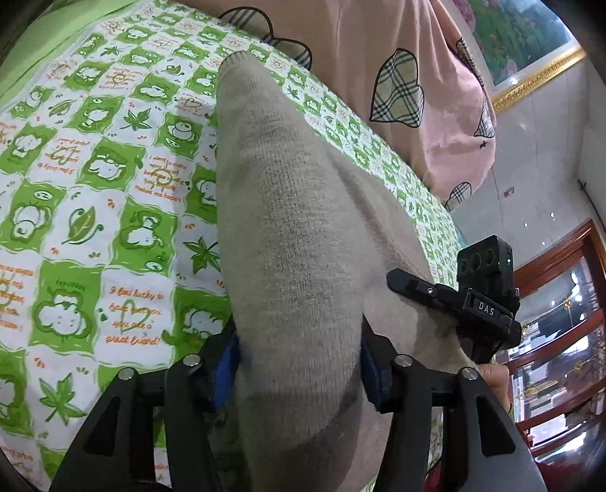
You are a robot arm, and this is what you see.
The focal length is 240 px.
Is a beige garment in the frame? (Y/N) -> Y
